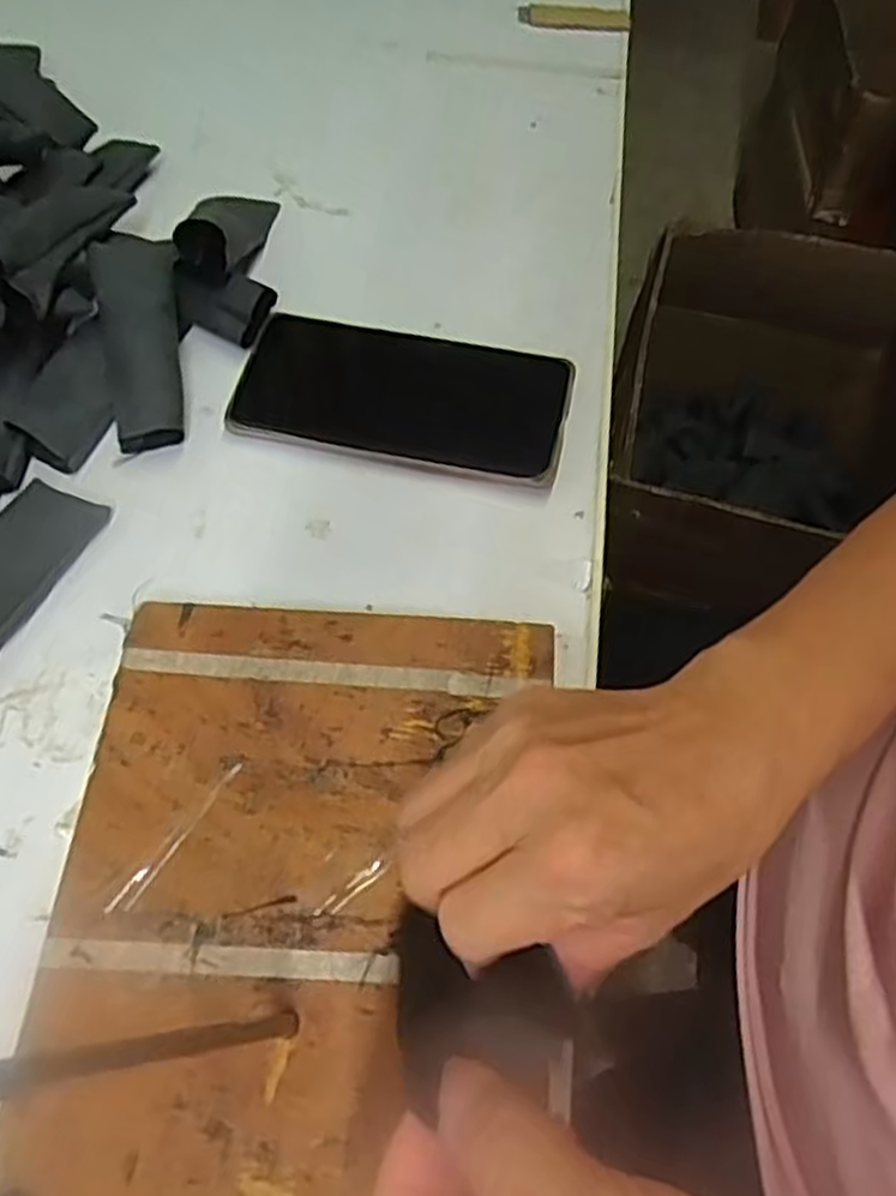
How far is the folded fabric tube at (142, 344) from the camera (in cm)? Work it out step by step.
Edges: (128, 234), (143, 453)
Actual size ≈ 10.6 cm
Apparent size = √((143 - 128)² + (453 - 234)²) = 220 px
Focal length ≈ 860 px
Depth = focal length · actual size / apparent size = 860 · 10.6 / 220 = 41.4 cm
